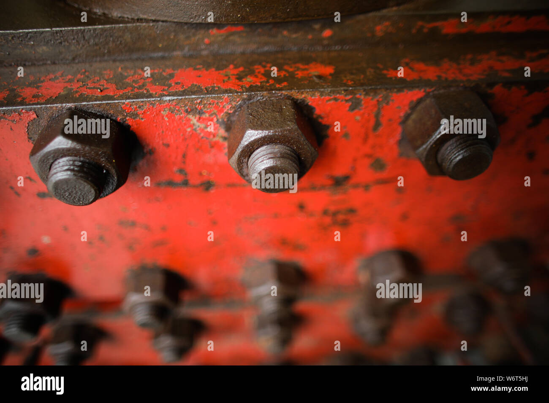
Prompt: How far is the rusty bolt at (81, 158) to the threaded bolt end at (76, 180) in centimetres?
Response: 1.0

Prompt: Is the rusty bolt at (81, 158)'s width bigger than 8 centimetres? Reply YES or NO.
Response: NO

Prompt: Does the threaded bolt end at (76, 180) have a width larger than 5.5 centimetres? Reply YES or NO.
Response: NO

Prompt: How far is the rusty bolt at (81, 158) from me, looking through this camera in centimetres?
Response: 18.1

